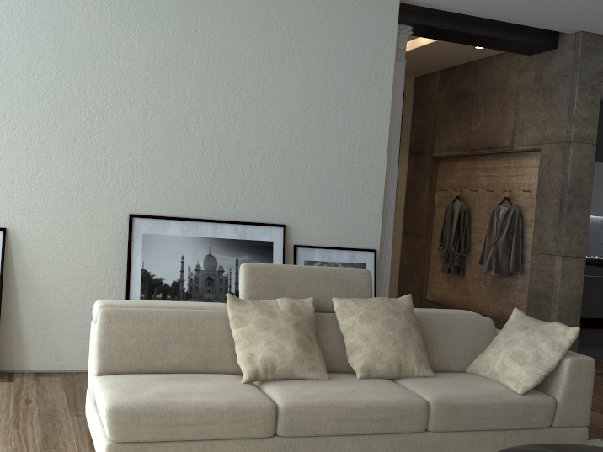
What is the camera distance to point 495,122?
25.2 feet

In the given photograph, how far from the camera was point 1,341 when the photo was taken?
5.03m

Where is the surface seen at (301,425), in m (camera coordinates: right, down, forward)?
(0.00, 0.92, 3.44)

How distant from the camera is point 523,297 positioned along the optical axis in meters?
7.25

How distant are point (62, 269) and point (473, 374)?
283 cm

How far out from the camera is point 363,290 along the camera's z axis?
431cm

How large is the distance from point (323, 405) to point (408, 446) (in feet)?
1.69

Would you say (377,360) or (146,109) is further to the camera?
(146,109)

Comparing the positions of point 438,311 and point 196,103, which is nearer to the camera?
point 438,311

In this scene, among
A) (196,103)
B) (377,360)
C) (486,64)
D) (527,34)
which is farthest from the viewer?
(486,64)

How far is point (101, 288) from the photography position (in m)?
5.25

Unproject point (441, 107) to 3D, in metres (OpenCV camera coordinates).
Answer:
(1.62, -1.37, 8.68)

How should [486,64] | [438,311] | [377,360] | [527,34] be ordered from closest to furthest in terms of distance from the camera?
[377,360]
[438,311]
[527,34]
[486,64]

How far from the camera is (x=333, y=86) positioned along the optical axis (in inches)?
228

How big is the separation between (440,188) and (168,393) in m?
6.00

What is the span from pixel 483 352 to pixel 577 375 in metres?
0.54

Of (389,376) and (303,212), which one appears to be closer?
(389,376)

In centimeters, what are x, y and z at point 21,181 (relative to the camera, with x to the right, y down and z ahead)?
(-190, -30, 502)

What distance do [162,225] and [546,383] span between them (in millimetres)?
2798

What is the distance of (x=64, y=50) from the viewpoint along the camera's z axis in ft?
16.7

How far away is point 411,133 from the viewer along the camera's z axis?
9315 millimetres

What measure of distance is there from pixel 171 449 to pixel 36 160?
262 cm

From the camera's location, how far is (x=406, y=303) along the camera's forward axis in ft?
14.1
